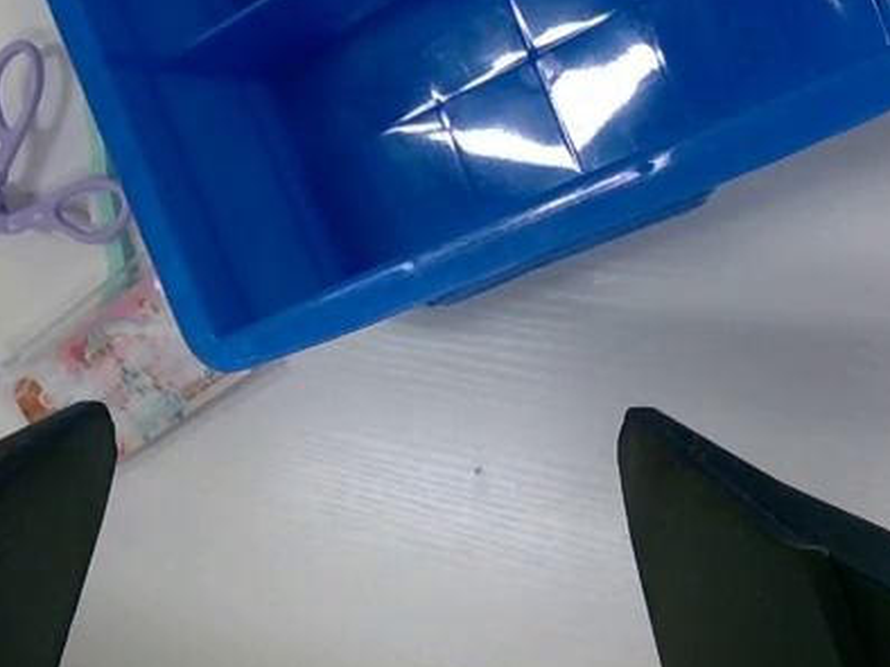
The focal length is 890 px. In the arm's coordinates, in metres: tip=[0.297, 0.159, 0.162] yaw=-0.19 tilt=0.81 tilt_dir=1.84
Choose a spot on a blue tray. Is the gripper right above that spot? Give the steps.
Blue tray: at (414, 35)
Where the gripper would land: (579, 304)
Gap right in the image ≈ -0.055 m
Gap up in the image ≈ 0.084 m
Image right, in the arm's axes = (cos(yaw), sin(yaw)) = (cos(-0.19), sin(-0.19)) = (0.982, -0.189)
Image up, in the arm's axes = (-sin(yaw), cos(yaw)) = (0.189, 0.982)
Move = gap right * image right + gap up * image up = -0.055 * (0.982, -0.189) + 0.084 * (0.189, 0.982) = (-0.038, 0.093) m
Goal = tip + move = (0.297, 0.159) + (-0.038, 0.093) = (0.259, 0.252) m
Distance to move = sqrt((-0.038)^2 + 0.093^2) = 0.100 m
Lined up (within 0.02 m)? 0.100 >= 0.02, so no
